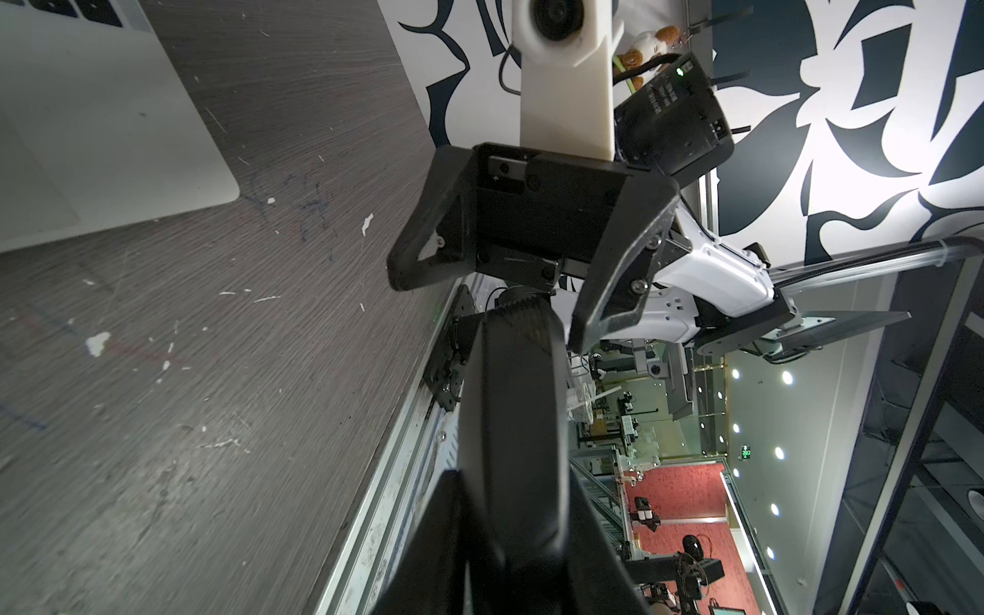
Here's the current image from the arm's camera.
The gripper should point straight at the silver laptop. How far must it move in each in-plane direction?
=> 196 mm left, then 68 mm up.
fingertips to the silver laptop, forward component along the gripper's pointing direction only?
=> 120 mm.
